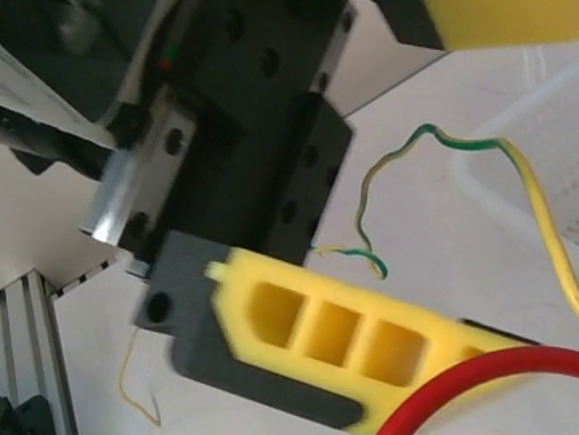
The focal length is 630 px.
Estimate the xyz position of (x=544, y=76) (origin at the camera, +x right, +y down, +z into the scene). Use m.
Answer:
(0.269, -0.149, 0.649)

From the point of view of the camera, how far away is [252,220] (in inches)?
6.36

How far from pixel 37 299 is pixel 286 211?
62.7 cm

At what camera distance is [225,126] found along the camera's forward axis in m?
0.15

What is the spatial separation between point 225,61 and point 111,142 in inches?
1.16

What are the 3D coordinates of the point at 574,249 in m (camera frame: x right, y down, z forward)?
(0.164, 0.018, 0.348)

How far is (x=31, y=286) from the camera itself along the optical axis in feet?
2.45

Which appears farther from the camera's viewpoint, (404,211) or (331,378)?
(404,211)

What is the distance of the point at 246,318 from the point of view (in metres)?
0.12

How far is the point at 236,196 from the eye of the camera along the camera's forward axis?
0.505ft

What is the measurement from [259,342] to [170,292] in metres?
0.02

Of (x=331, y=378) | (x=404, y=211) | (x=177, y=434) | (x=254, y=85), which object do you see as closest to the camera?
(x=331, y=378)

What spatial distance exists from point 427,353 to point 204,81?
2.83 inches

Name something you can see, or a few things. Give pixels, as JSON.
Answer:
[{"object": "red cable", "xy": [478, 378]}]

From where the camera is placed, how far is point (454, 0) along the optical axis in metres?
0.15

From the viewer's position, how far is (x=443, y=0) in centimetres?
15.6

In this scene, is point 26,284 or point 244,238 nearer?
point 244,238

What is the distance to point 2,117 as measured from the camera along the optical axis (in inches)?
7.48
